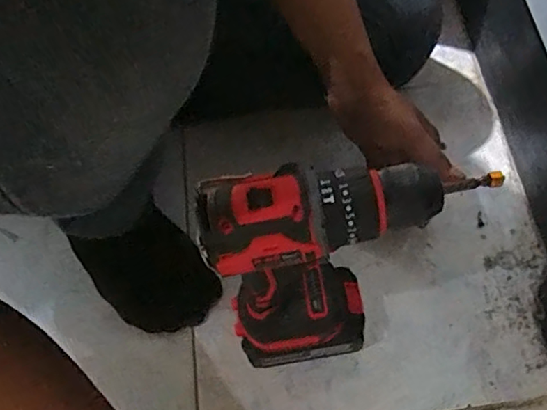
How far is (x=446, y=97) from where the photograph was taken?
0.68m

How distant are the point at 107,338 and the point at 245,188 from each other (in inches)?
12.17

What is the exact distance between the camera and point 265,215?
12.13 inches

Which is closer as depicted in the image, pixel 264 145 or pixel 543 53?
pixel 543 53

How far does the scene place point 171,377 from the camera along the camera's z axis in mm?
520

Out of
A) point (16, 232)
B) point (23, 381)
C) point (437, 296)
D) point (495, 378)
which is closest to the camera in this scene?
point (23, 381)

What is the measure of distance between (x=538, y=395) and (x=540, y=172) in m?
0.22

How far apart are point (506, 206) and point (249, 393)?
34.4cm

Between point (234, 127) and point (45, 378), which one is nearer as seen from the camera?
point (45, 378)

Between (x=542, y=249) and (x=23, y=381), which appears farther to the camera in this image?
(x=542, y=249)

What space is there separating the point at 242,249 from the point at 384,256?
285 mm

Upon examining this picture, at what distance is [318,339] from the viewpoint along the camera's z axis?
0.45 m

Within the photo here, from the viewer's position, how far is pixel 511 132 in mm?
616

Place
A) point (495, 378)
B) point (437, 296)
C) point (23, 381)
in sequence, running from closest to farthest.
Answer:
point (23, 381) → point (495, 378) → point (437, 296)

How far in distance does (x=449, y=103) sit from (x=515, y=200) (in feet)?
0.53

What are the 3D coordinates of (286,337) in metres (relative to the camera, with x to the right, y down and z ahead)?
(0.012, 0.115, 0.448)

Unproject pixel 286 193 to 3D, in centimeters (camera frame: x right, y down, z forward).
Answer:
(0.9, -0.6, 31.2)

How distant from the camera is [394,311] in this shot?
1.731ft

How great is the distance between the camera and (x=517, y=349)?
49.5 cm

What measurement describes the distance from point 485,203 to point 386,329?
0.611ft

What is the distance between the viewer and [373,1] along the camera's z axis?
53.4 cm

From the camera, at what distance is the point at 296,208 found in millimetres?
309

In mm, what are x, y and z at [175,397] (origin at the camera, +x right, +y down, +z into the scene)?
(-94, 188, 509)
